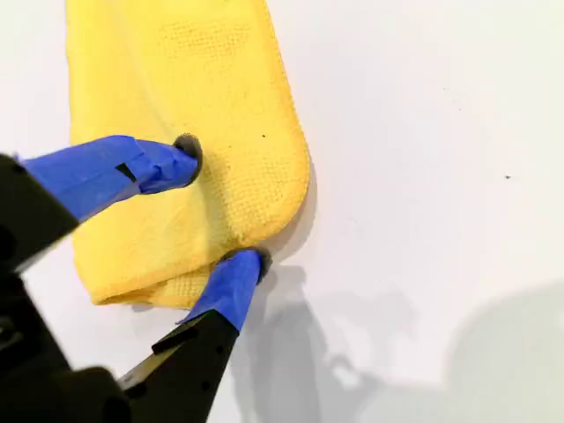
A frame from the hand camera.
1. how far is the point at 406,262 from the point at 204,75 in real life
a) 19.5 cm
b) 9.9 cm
b
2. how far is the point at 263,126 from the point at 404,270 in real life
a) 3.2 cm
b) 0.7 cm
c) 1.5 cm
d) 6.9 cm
d
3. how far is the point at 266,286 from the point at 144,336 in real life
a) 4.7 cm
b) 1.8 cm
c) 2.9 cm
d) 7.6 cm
d
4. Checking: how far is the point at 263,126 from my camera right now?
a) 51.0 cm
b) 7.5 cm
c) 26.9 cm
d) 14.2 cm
d
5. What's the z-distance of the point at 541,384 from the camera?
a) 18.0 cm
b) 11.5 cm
b
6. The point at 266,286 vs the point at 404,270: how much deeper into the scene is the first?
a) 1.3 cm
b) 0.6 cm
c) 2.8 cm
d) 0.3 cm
c
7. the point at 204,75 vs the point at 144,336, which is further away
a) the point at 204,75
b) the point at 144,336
b
